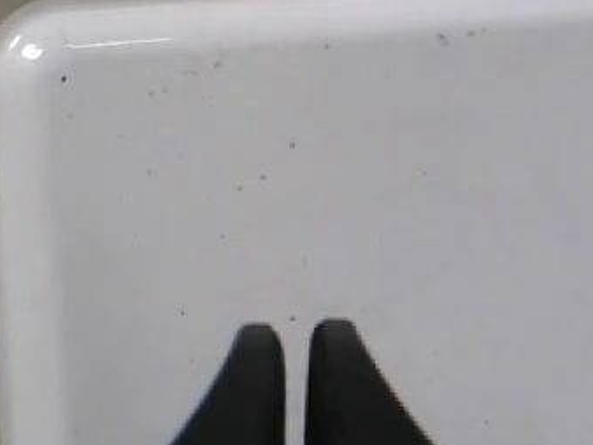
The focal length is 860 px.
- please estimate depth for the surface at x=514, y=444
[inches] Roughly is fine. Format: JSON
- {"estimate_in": 11}
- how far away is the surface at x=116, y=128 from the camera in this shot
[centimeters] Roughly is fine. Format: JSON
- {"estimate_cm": 27}
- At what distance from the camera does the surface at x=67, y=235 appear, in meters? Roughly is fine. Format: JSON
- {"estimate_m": 0.28}
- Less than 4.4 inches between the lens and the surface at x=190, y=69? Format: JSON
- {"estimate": false}
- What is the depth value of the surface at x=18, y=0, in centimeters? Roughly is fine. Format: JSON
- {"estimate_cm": 27}
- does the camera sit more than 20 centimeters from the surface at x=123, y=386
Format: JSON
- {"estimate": true}
